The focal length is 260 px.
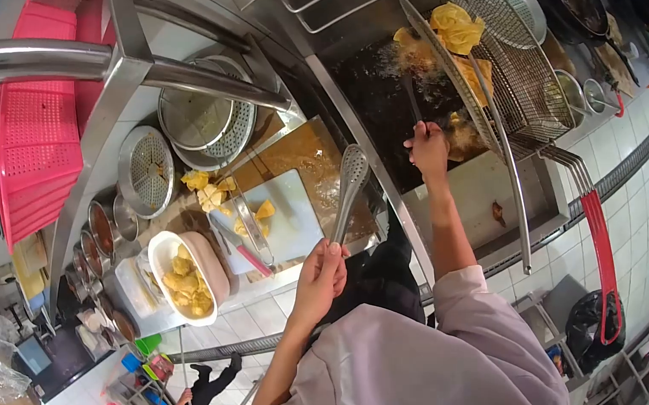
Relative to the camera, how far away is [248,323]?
70.72 inches

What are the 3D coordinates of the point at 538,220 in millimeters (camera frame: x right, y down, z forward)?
(568, 36, 518)

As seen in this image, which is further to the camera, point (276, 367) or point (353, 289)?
point (353, 289)

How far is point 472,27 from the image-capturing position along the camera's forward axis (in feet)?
1.103

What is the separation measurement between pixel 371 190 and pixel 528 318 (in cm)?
159.9

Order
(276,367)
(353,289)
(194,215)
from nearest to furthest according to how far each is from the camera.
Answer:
(276,367), (353,289), (194,215)

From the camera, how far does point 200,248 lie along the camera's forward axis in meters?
0.617

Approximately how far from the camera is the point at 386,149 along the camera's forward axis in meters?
0.632

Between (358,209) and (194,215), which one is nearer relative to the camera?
(358,209)

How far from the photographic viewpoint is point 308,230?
23.15 inches

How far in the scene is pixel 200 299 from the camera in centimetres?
64.4

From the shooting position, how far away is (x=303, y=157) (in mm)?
566

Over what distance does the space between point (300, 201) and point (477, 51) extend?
1.659ft

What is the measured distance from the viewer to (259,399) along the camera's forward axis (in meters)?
0.344

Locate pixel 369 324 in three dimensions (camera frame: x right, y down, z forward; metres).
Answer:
(0.064, 0.167, 0.327)

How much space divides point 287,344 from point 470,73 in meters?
0.567

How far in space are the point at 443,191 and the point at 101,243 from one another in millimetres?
1174

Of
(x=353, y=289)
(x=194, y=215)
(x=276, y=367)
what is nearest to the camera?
(x=276, y=367)

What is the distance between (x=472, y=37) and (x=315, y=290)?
50.9cm

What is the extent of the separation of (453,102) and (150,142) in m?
0.822

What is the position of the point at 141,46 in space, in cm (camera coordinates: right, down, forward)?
(-17.2, -15.4, 17.1)

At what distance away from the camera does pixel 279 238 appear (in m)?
0.601

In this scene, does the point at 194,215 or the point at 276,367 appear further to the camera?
the point at 194,215
